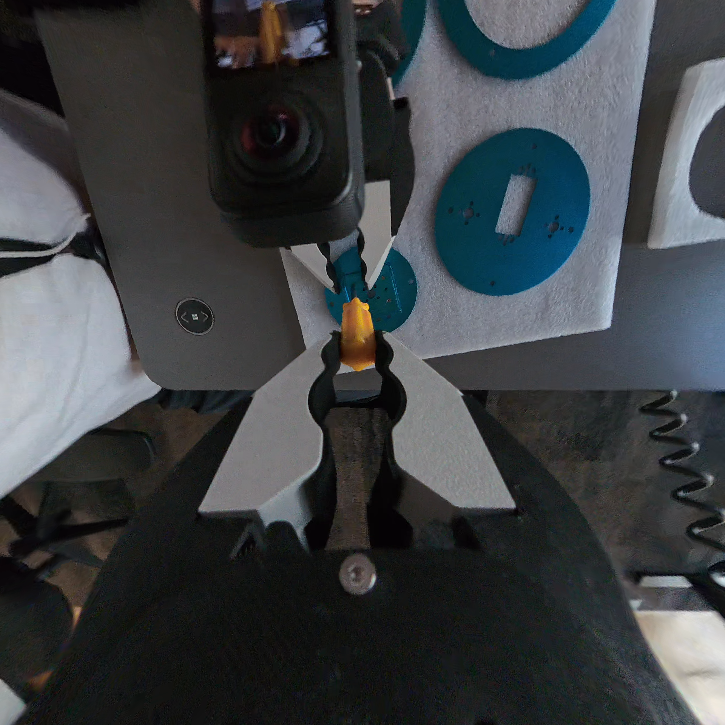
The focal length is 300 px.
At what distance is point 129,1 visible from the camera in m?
0.20

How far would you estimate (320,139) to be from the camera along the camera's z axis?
72 mm

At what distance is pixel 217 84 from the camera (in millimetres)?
74

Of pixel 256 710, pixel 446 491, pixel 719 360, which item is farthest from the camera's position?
pixel 719 360

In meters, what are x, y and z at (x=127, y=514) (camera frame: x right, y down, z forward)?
(-1.054, 0.681, 1.364)

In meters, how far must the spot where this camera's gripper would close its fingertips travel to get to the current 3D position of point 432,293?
0.14

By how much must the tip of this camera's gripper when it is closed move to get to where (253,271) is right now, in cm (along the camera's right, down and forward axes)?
(-9.3, -6.6, 11.1)

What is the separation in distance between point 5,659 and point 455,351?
171.8 centimetres

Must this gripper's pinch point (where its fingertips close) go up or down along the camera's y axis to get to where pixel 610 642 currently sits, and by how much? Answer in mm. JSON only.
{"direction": "down", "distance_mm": 55}

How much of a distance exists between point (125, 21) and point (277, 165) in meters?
0.26

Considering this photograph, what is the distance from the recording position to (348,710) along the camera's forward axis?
0.124 feet

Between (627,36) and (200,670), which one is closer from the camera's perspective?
(200,670)

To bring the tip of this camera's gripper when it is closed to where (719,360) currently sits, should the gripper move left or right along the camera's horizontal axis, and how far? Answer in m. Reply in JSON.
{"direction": "right", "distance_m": 0.347}

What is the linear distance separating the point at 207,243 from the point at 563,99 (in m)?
0.29

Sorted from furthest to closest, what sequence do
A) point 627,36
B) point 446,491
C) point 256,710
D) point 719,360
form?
point 719,360
point 627,36
point 446,491
point 256,710

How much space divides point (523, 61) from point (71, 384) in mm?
421

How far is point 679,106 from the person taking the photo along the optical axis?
21.3 centimetres

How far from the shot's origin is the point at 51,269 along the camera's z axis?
0.747 feet

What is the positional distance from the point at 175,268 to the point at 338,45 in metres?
0.25

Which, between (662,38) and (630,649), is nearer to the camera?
(630,649)

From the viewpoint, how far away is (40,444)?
25.8 centimetres

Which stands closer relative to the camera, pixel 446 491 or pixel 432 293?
pixel 446 491

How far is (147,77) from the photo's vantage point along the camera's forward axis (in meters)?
0.21

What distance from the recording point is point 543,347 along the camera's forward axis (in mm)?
290

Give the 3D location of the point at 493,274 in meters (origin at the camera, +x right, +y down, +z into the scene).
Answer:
(0.112, -0.075, 0.259)

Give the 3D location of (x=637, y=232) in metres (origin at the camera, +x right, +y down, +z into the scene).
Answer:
(0.227, -0.107, 0.251)

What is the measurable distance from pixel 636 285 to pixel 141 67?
16.56 inches
